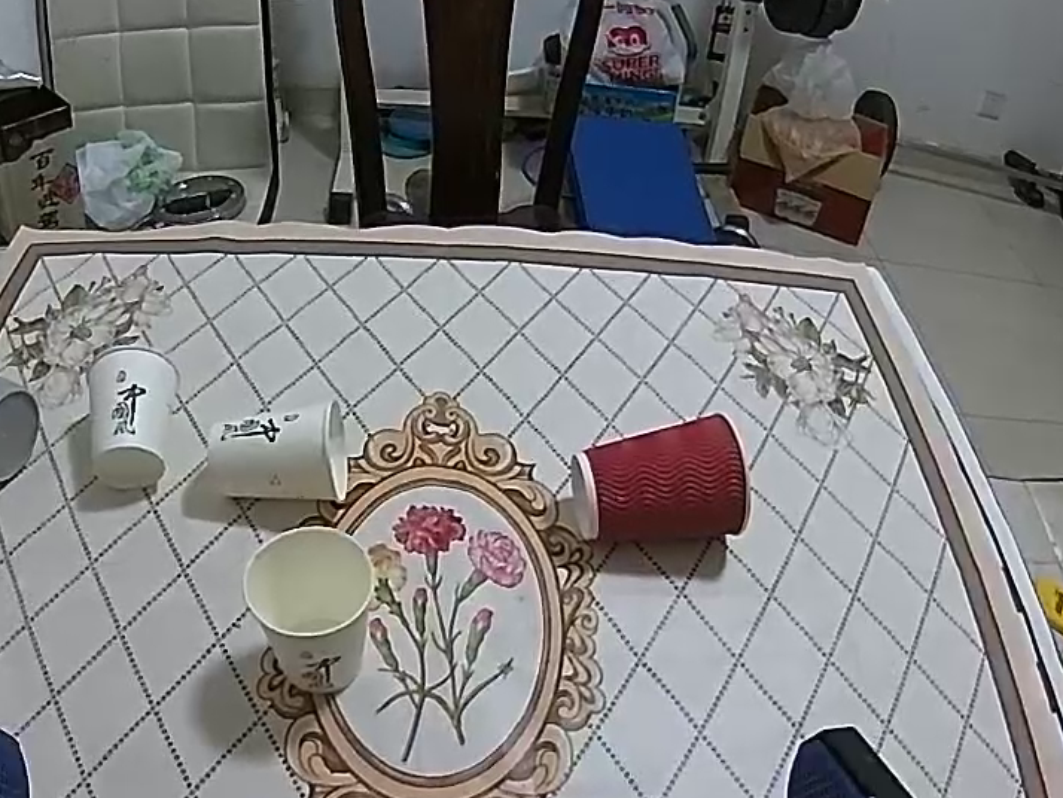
To be horizontally centred in the wrist-camera photo, does the white paper cup at (308, 578) need to move right or left? right
Across the image, toward the red ribbed paper cup at (673, 484), which way does the white paper cup at (308, 578) need to go? Left or right? right
Looking at the gripper camera image, is the red ribbed paper cup at (673, 484) narrower than 16 centimeters? Answer yes or no. yes
Compared with 10 centimeters, is the white paper cup at (308, 578) narrower? Answer yes or no. yes
